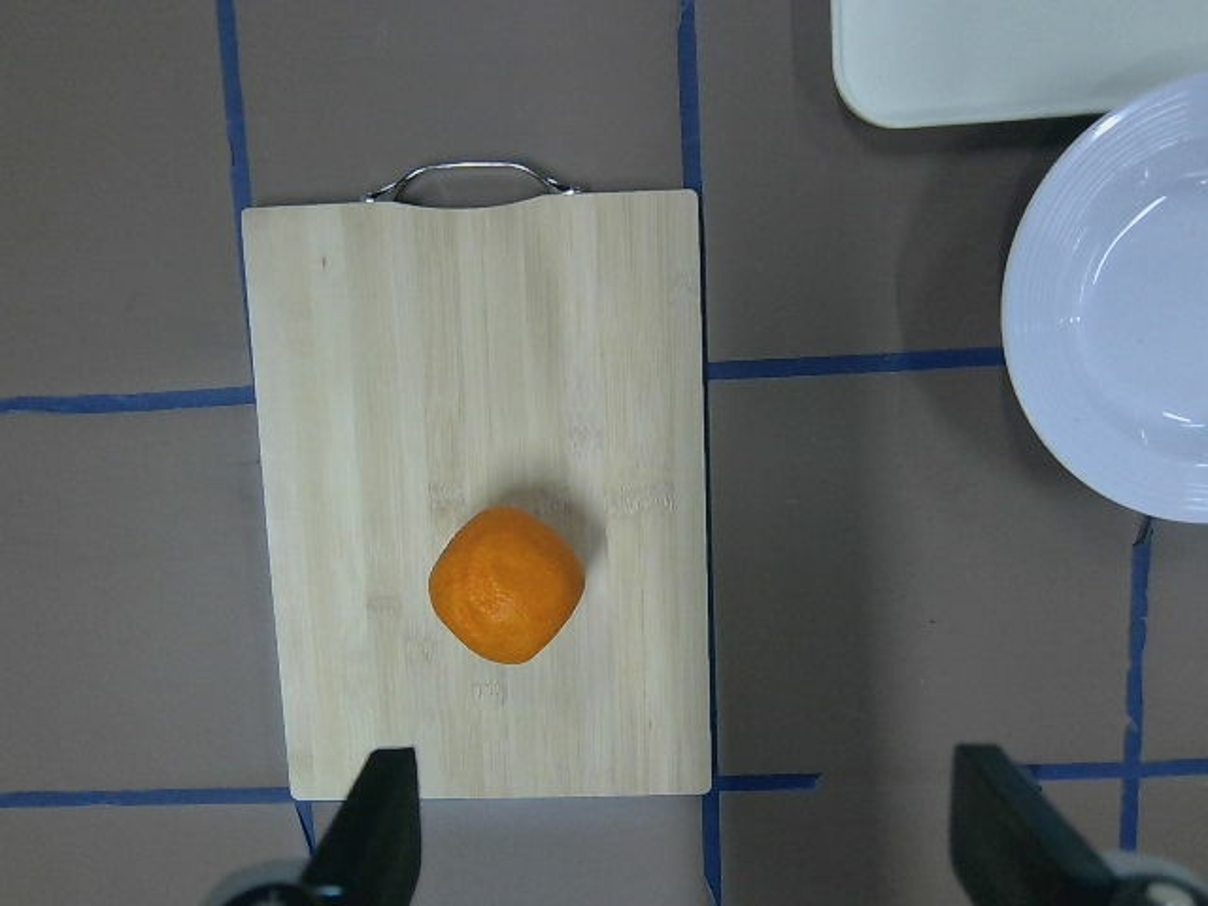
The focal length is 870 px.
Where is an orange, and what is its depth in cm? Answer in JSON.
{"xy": [506, 587], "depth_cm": 41.6}
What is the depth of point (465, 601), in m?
0.42
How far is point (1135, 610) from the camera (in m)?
0.48
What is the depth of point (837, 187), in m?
0.45
